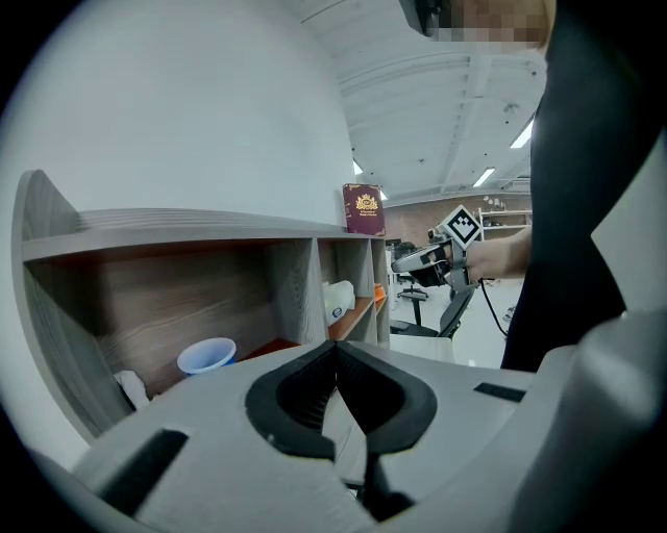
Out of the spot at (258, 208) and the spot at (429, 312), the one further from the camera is the spot at (429, 312).
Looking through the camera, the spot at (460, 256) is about 9.8 inches away.
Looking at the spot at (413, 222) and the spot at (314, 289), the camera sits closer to the spot at (314, 289).
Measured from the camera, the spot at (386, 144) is 88.4 inches away.
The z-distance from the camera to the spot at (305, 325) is 11.0 inches.
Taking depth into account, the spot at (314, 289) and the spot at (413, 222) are 209.7 inches apart.
